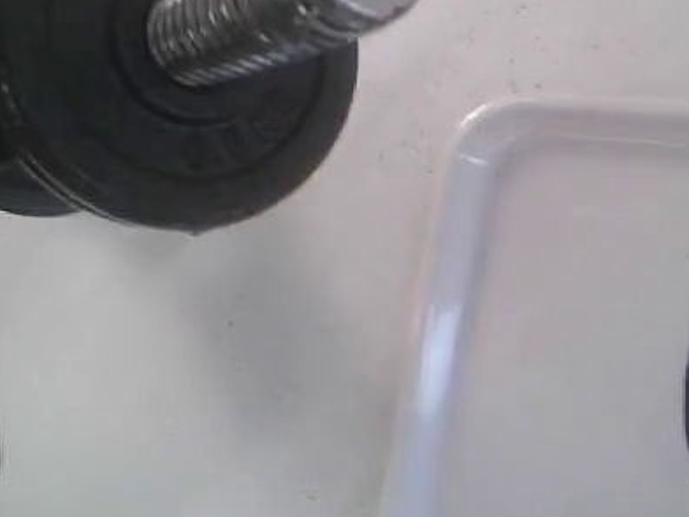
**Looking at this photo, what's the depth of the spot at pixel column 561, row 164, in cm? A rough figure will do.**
31 centimeters or so.

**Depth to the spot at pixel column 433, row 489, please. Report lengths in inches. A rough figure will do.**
Somewhere near 13 inches.

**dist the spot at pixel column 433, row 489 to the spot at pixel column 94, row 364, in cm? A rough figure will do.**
approx 16 centimeters

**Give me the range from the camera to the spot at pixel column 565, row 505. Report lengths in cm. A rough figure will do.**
Roughly 31 centimeters.

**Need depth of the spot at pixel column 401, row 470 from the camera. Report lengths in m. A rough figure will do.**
Its depth is about 0.33 meters.

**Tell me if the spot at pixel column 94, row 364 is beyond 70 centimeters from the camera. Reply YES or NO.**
NO

